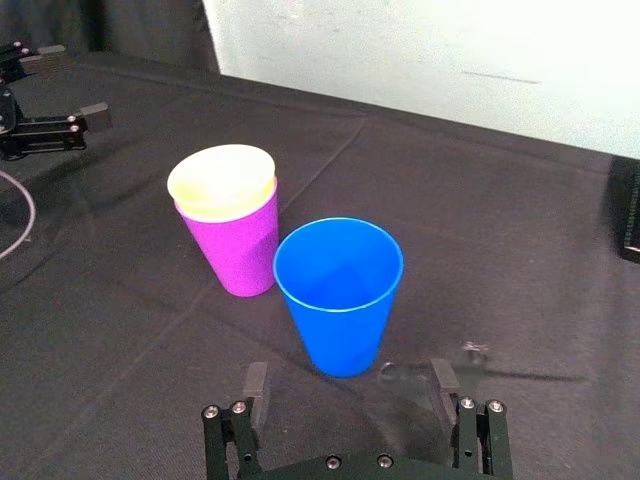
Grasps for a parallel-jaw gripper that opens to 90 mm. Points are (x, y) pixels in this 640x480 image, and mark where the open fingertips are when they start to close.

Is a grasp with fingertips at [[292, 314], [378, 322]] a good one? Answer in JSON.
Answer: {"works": false, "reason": "too_narrow"}

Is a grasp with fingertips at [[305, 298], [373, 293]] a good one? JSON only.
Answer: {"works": false, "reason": "too_narrow"}

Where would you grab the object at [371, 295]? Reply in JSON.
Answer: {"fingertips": [[261, 299], [418, 292]]}

